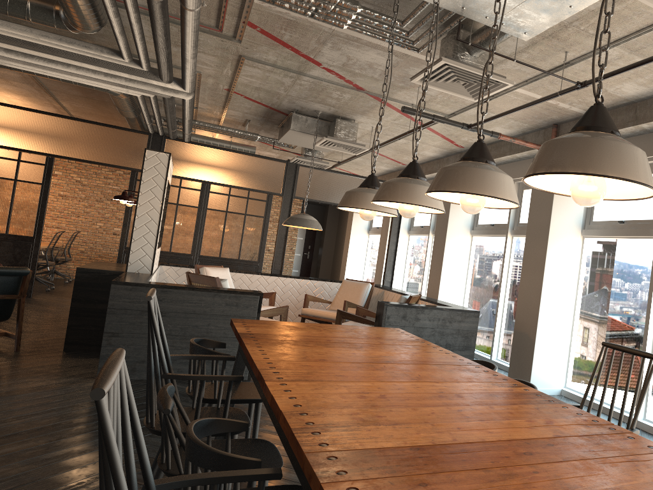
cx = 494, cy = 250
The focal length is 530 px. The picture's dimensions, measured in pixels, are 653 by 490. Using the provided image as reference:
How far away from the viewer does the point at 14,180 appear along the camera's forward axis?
26.4 ft

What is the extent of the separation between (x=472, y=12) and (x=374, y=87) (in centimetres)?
272

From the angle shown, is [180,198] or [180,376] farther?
[180,198]

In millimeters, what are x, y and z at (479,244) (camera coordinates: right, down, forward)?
(-237, -100, 8418)

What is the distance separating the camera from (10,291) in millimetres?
4958

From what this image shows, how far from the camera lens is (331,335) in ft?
10.6

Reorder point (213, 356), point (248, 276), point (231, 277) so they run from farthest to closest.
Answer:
point (248, 276) > point (231, 277) > point (213, 356)

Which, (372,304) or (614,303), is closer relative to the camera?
(614,303)

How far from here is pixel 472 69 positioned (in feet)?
12.5

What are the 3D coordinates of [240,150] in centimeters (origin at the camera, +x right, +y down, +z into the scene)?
(-447, -175, 932)

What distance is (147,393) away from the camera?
228 cm

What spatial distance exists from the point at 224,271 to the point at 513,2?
5920mm

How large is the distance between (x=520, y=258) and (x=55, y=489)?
217 inches

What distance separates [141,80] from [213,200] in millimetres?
4641

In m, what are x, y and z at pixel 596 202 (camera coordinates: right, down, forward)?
(0.27, -0.13, 1.41)

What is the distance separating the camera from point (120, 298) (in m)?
4.46

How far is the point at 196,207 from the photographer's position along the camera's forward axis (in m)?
9.28

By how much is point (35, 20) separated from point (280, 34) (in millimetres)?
1739

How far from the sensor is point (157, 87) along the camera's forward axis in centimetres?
545

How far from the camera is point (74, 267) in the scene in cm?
1142

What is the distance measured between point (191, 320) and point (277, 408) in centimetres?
362

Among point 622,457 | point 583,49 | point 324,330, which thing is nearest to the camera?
point 622,457

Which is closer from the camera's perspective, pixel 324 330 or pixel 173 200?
pixel 324 330
